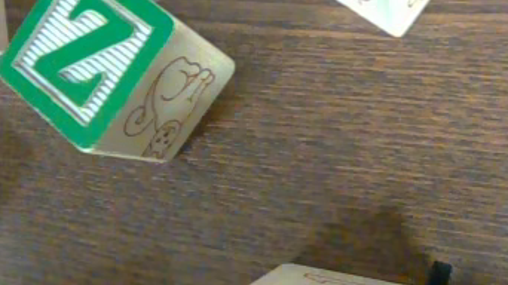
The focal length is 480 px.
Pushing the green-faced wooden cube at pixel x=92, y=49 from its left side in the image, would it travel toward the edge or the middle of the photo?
The middle

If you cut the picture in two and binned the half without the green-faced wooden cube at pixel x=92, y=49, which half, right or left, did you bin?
Right

